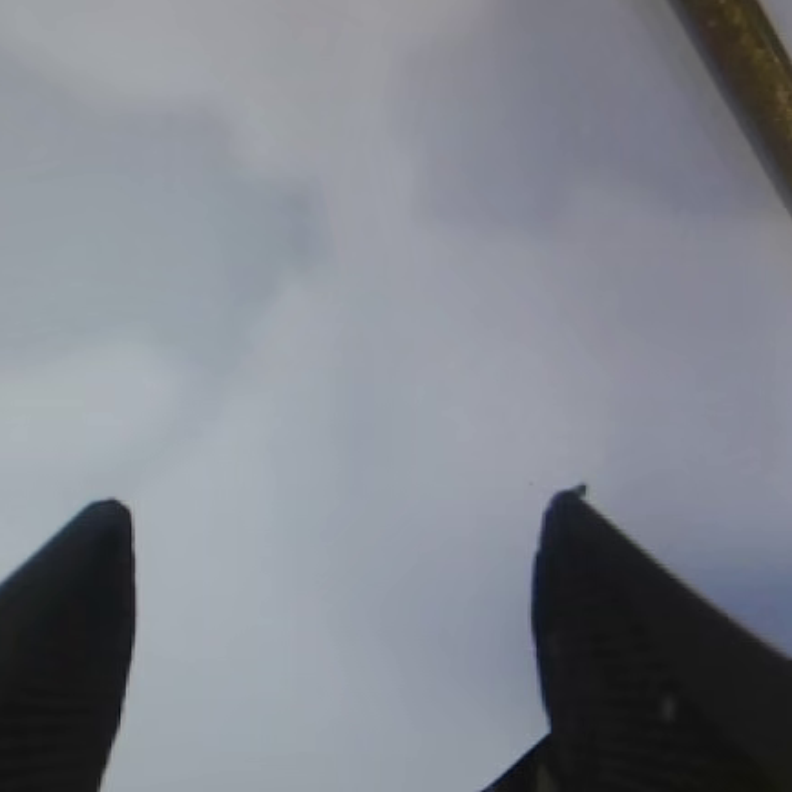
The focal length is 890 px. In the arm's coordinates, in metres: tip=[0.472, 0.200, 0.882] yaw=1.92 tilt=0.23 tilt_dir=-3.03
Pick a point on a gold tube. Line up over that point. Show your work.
Gold tube: at (739, 39)
Going straight down, the gripper lands at: (306, 381)
Offset right in the picture ≈ 0.104 m
Offset up in the picture ≈ 0.086 m
Picture right, in the arm's axes = (cos(yaw), sin(yaw)) = (cos(1.92), sin(1.92)) = (-0.342, 0.940)
Picture up, in the arm's axes = (-sin(yaw), cos(yaw)) = (-0.940, -0.342)
Move = offset right × picture right + offset up × picture up = 0.104 × (-0.342, 0.940) + 0.086 × (-0.940, -0.342) = (-0.116, 0.068) m
New position = tip + move = (0.472, 0.200) + (-0.116, 0.068) = (0.356, 0.268) m
Length of the move = √((-0.116)² + 0.068²) = 0.134 m
Lined up to begin with (within 0.02 m)? 0.134 ≥ 0.02, so no
